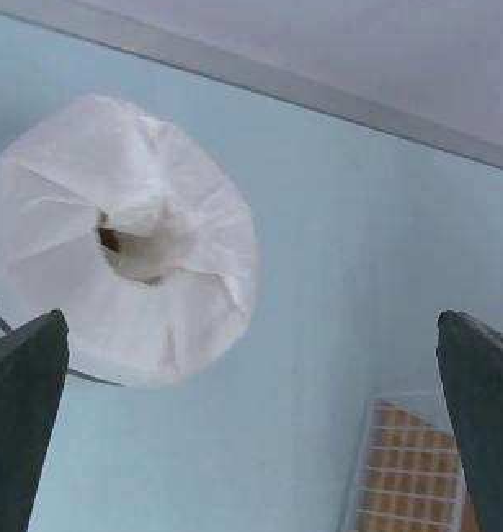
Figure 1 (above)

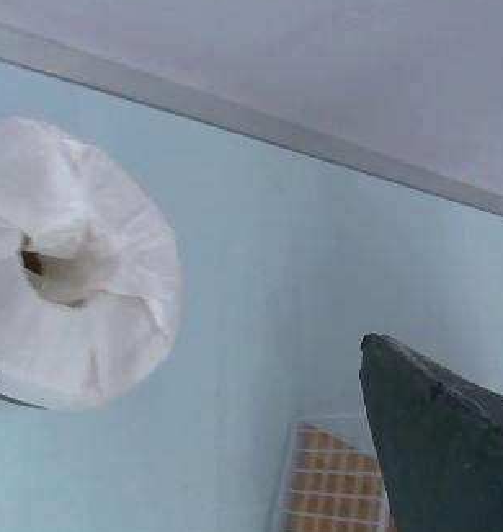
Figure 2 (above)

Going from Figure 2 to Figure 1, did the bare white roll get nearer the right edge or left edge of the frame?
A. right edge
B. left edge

A

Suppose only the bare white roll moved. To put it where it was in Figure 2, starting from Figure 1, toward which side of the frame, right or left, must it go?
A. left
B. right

A

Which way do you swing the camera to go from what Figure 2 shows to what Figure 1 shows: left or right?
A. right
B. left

B

